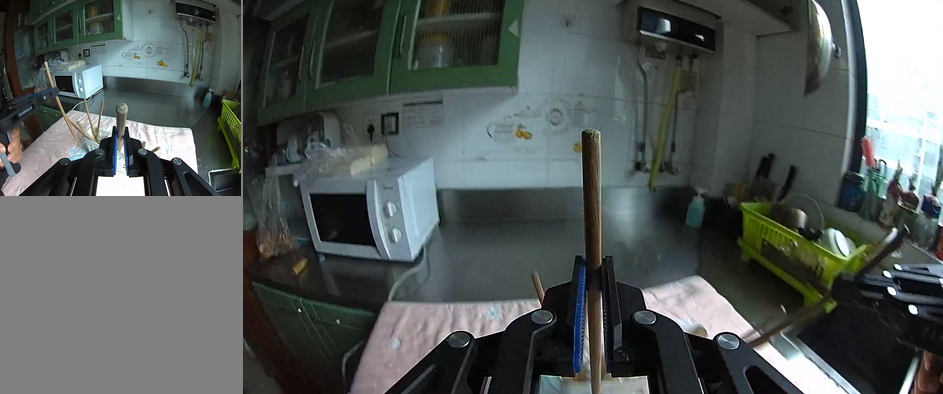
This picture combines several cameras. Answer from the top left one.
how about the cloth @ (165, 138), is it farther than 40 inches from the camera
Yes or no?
No
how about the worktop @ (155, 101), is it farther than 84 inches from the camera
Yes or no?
No
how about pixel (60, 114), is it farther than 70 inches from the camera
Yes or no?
No
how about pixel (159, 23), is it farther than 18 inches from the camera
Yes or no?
Yes
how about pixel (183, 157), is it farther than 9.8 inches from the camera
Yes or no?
Yes
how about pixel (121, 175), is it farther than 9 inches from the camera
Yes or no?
Yes
